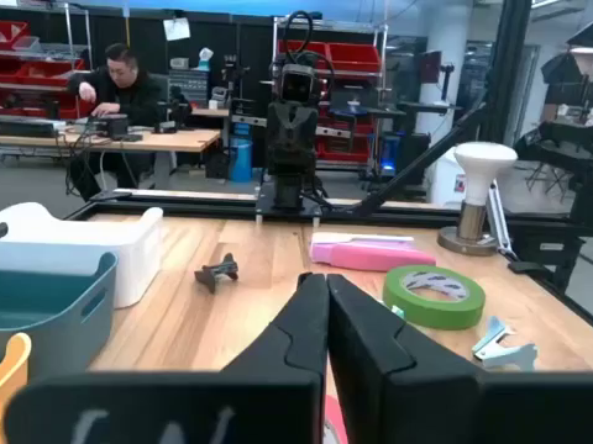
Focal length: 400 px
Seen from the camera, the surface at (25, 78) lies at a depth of 12 feet.
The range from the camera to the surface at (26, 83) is 12 feet.
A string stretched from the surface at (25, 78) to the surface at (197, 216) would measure 14 feet.
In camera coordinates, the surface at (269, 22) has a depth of 14 feet.
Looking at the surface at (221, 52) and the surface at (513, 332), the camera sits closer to the surface at (513, 332).
